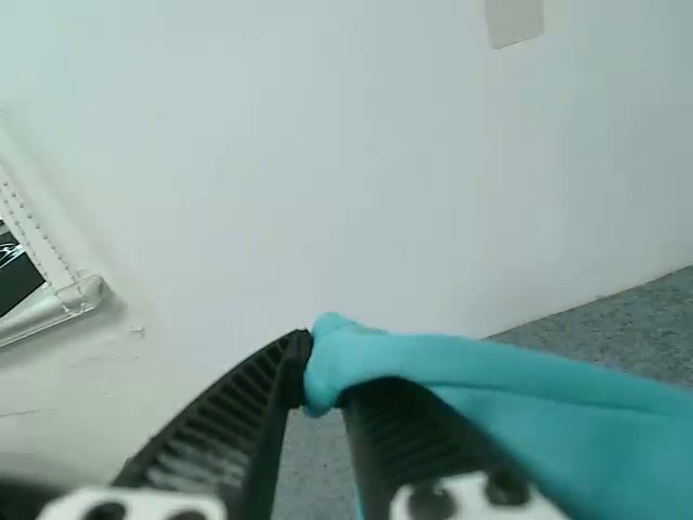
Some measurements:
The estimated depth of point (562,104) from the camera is 518 mm.
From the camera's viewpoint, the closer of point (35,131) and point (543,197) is point (35,131).
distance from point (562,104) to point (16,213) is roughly 565 mm
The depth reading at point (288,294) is 585 mm.
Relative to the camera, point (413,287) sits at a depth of 603 mm.
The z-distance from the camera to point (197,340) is 602 mm.
